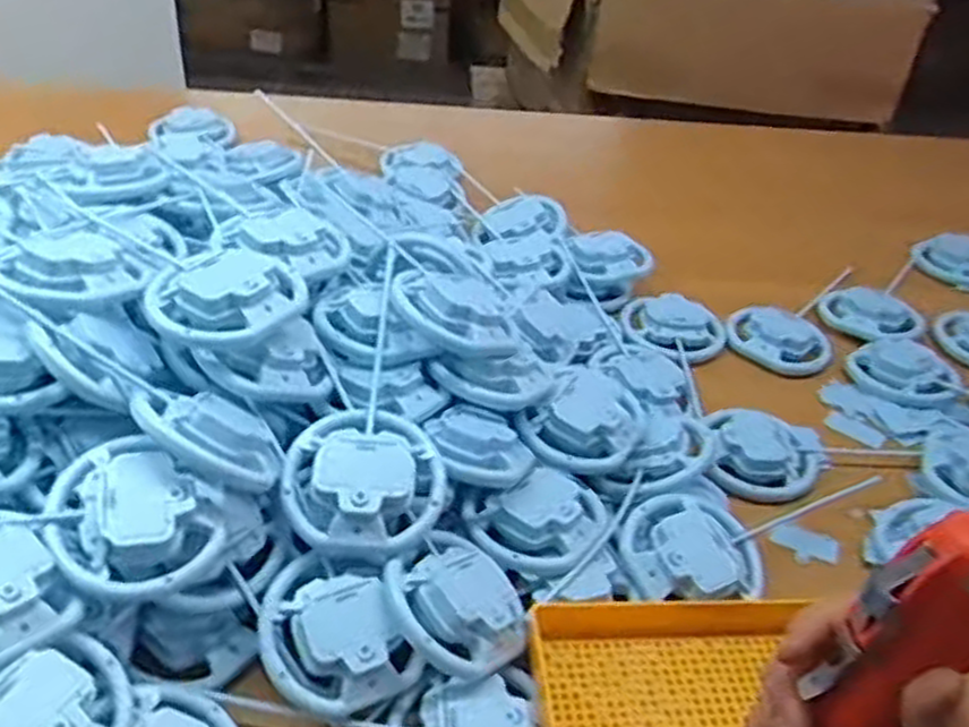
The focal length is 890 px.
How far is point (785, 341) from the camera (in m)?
0.91
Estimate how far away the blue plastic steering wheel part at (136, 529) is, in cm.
52.8
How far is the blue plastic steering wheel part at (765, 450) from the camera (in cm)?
77.1
